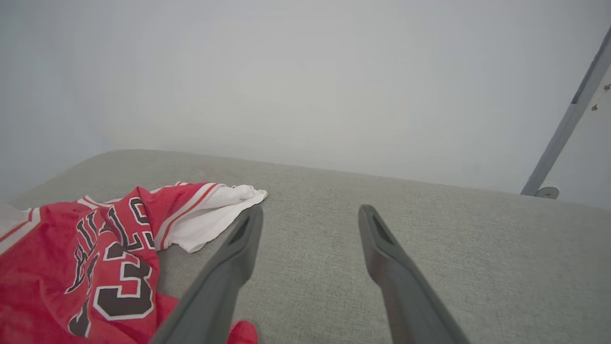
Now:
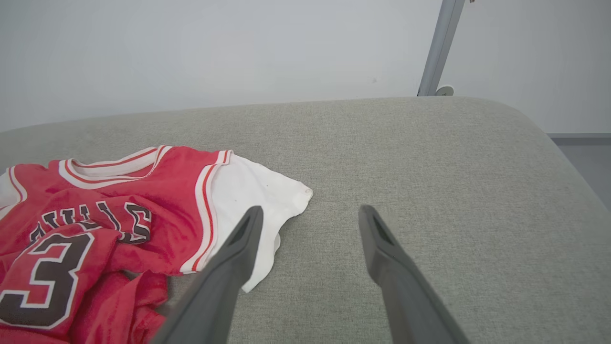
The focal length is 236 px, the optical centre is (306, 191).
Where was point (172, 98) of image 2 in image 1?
[270, 150]
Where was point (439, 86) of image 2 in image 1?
[543, 185]
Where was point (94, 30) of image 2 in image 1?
[227, 85]
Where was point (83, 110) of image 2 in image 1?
[191, 145]
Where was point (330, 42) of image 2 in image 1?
[437, 128]
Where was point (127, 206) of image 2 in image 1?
hidden
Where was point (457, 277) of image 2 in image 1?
out of view
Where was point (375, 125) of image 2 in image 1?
[500, 224]
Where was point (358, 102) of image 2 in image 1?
[472, 193]
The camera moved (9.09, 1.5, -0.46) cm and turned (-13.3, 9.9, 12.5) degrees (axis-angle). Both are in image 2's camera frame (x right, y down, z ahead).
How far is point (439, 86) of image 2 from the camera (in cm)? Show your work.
Same point in image 1: (543, 185)
Lens distortion: too large to triangulate
Estimated depth ≈ 60.0 cm
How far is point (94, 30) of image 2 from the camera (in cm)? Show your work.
Same point in image 1: (227, 85)
Lens distortion: too large to triangulate
Estimated depth ≈ 45.1 cm
